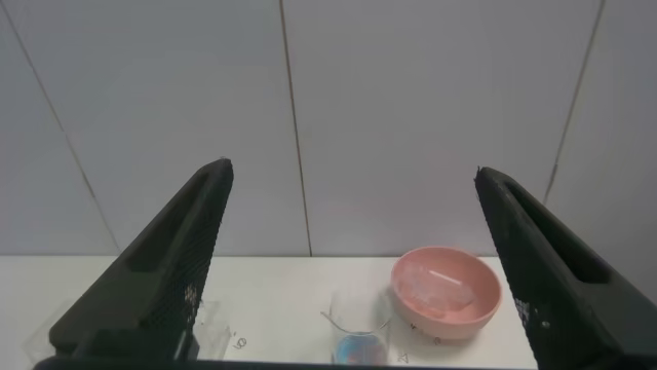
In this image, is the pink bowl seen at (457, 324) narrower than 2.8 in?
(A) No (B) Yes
(A) No
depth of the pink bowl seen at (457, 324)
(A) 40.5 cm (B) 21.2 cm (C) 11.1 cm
(A) 40.5 cm
